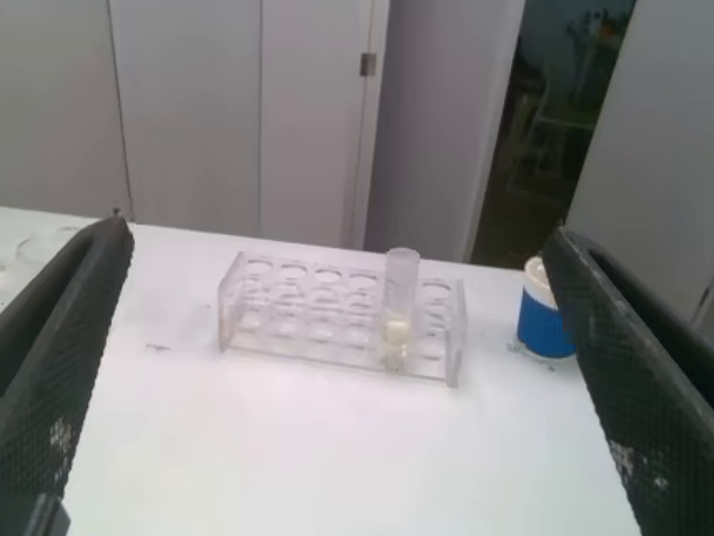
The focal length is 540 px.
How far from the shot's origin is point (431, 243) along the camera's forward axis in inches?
55.32

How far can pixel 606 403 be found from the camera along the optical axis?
104 mm

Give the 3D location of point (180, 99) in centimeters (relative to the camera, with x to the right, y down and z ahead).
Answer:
(-47.1, -45.0, 138.8)

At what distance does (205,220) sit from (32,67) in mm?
600

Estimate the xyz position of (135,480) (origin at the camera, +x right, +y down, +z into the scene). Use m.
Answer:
(-0.170, 0.163, 0.398)

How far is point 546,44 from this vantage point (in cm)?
265.9

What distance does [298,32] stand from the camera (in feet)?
3.83

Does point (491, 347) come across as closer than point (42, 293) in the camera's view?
No

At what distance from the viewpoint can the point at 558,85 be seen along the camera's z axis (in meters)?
2.73

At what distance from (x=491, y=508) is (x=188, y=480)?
0.23 metres

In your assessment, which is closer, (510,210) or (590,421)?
(590,421)

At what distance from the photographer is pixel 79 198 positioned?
148.6 centimetres

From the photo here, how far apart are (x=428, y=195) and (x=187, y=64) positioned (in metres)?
0.70

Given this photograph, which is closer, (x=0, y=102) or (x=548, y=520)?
(x=548, y=520)

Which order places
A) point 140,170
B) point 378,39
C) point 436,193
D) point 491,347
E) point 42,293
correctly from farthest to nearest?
1. point 140,170
2. point 436,193
3. point 378,39
4. point 491,347
5. point 42,293

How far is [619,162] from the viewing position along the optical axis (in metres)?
1.52

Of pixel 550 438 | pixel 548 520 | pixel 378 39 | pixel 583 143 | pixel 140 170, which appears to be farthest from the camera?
pixel 583 143

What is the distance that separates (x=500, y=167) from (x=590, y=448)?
2.48 meters

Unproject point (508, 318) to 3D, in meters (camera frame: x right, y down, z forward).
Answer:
(0.169, 0.057, 0.637)

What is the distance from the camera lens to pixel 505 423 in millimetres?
494

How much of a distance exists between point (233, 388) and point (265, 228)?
3.506 feet

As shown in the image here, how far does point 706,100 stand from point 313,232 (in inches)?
39.02

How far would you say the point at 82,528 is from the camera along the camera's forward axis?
1.174 ft
